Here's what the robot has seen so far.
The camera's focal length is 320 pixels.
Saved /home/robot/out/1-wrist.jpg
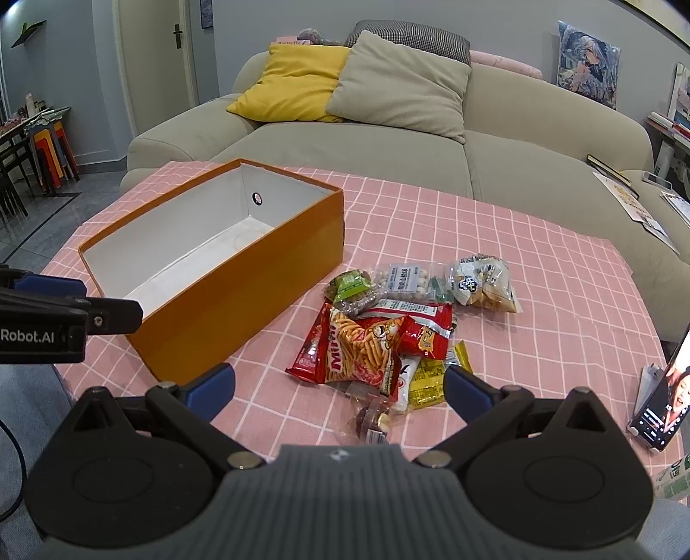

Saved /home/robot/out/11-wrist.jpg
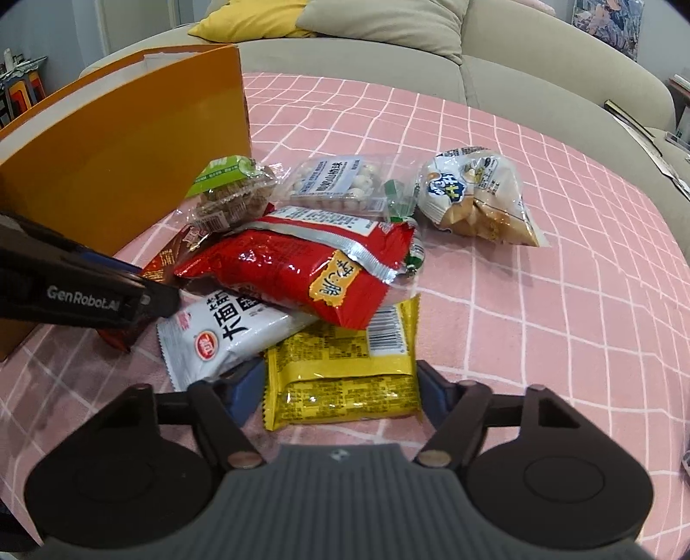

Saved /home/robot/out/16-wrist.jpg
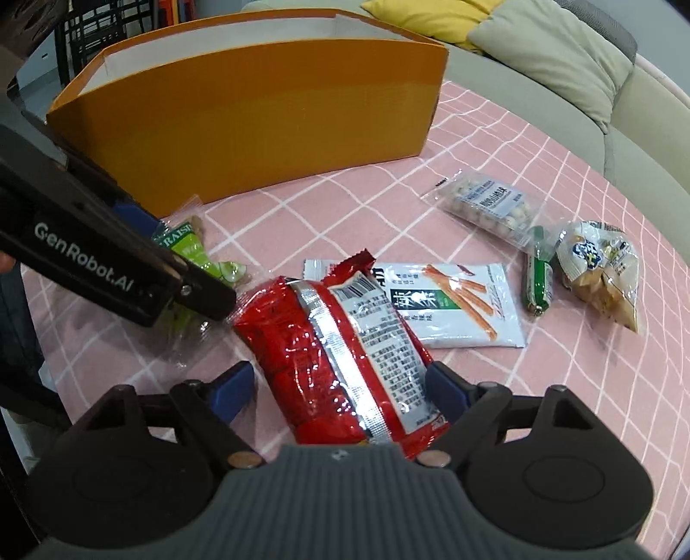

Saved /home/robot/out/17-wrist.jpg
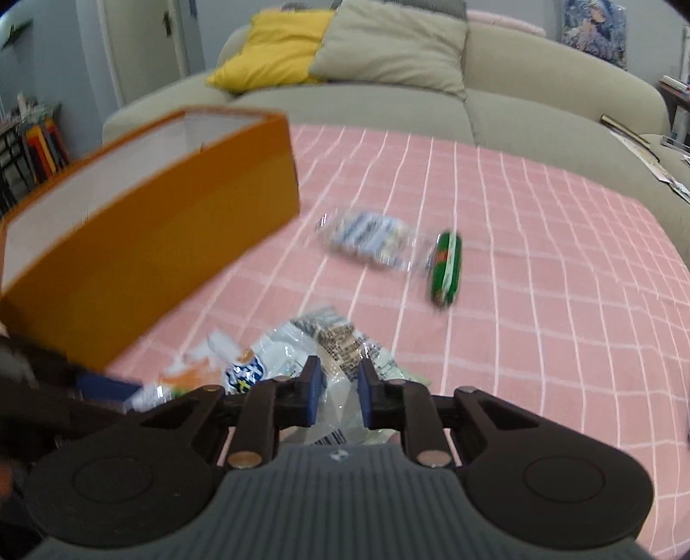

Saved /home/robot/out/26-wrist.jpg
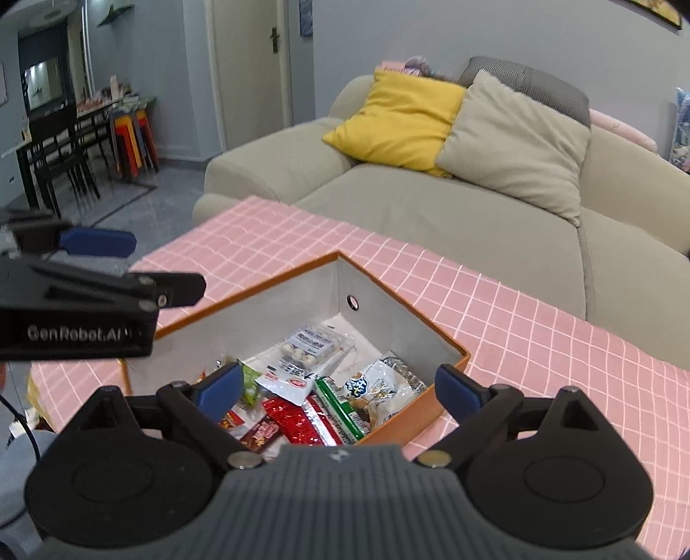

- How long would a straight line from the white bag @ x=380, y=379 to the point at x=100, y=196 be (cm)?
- It's about 274.1 centimetres.
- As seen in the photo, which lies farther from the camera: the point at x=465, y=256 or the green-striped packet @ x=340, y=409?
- Farther: the point at x=465, y=256
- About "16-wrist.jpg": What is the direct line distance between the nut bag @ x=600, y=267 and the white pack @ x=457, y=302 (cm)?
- I'd say 11.7 centimetres.
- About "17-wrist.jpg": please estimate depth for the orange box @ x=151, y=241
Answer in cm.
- 21.0 centimetres, roughly.
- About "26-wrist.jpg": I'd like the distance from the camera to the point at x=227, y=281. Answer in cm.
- Approximately 53.3 centimetres.
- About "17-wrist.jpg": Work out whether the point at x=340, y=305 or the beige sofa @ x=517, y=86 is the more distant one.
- The beige sofa @ x=517, y=86 sits farther back.
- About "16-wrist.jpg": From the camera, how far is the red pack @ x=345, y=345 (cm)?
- Somewhere near 13.0 centimetres.
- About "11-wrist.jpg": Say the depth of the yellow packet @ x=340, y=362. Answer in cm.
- Roughly 14.7 centimetres from the viewpoint.
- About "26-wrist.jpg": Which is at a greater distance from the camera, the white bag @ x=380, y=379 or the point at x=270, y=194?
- Looks like the point at x=270, y=194.
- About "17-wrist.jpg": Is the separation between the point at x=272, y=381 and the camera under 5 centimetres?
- No.
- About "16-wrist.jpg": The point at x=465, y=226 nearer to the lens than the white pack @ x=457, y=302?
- No.
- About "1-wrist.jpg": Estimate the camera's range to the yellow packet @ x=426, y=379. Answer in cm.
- Maybe 31.2 centimetres.
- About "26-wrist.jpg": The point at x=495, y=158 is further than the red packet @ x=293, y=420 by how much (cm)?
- 43.7 centimetres behind.
